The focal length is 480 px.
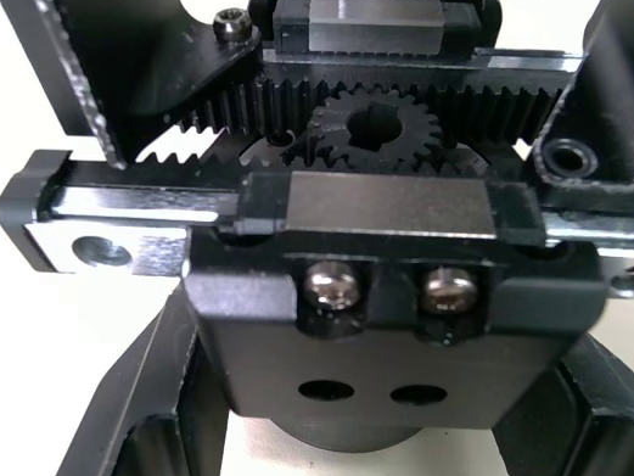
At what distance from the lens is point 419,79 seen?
2.72 inches

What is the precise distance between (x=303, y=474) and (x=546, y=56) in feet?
0.28

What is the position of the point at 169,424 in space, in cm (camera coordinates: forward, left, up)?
(5.6, 1.8, -2.2)

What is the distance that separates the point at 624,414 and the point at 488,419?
0.052 feet

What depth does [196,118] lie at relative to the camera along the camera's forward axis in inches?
2.77

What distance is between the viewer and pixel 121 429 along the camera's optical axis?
54mm

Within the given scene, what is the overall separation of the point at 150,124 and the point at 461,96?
0.141 feet

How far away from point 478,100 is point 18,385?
10.4 cm

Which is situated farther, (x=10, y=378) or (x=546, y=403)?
(x=10, y=378)

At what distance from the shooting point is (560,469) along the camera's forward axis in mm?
61

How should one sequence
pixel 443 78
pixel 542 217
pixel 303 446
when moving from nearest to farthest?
pixel 542 217 < pixel 443 78 < pixel 303 446

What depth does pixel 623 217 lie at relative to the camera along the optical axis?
54 millimetres

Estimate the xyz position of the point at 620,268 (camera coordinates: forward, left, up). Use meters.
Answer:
(0.055, -0.035, -0.004)

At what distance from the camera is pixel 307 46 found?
2.74 inches

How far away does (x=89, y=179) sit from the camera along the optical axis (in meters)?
0.06

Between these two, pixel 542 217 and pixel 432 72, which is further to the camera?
pixel 432 72

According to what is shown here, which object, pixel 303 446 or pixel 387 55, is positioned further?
pixel 303 446

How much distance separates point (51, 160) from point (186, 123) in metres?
0.02

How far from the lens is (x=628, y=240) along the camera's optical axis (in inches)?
2.11

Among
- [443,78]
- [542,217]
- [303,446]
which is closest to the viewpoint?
[542,217]

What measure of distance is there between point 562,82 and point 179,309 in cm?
6.5

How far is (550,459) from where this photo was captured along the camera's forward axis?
63mm

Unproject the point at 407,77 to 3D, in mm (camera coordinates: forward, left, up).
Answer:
(69, -13, 23)
